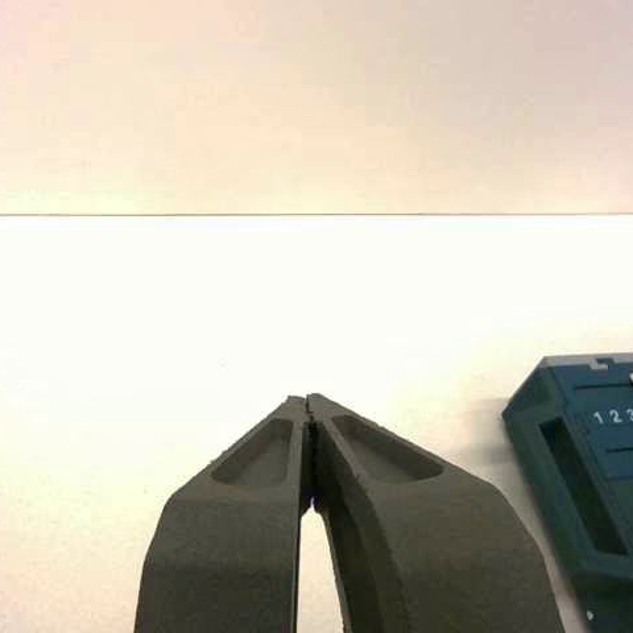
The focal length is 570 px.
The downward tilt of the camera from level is 49 deg.
